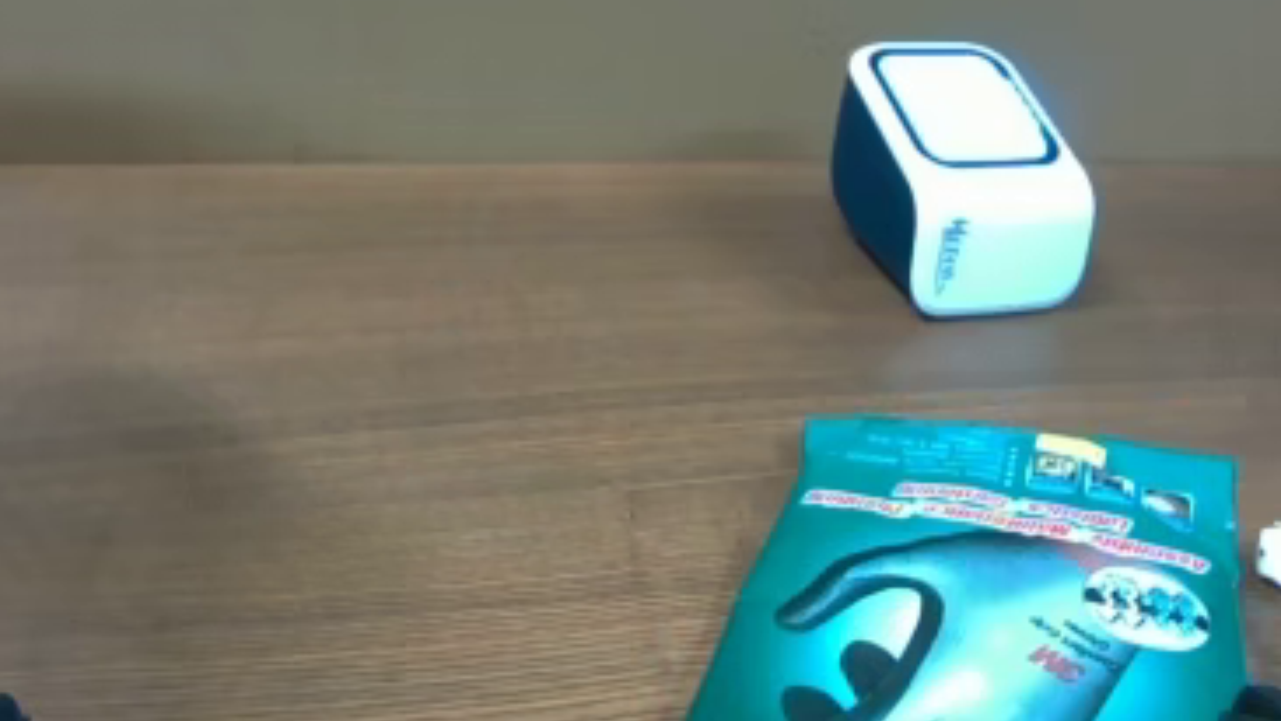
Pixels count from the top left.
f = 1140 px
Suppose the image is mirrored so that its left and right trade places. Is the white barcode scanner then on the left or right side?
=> left
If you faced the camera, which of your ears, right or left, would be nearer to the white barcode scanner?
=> left
